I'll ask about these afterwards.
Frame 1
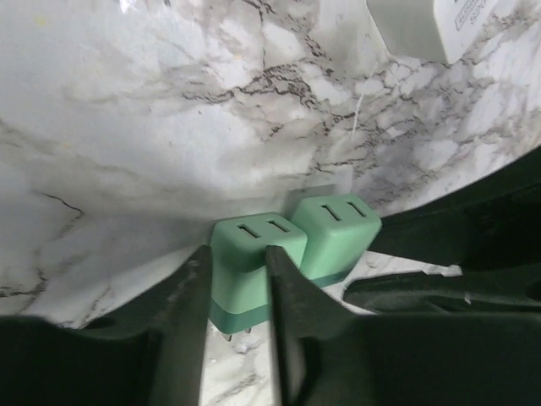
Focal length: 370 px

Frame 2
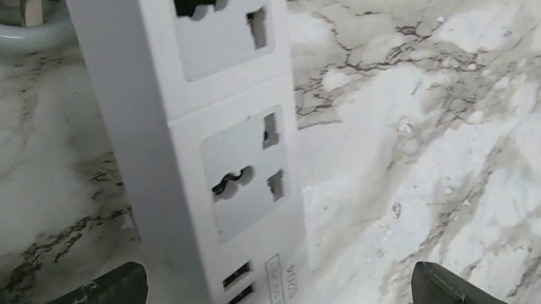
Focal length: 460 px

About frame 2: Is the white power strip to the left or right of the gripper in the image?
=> left
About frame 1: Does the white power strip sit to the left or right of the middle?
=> right
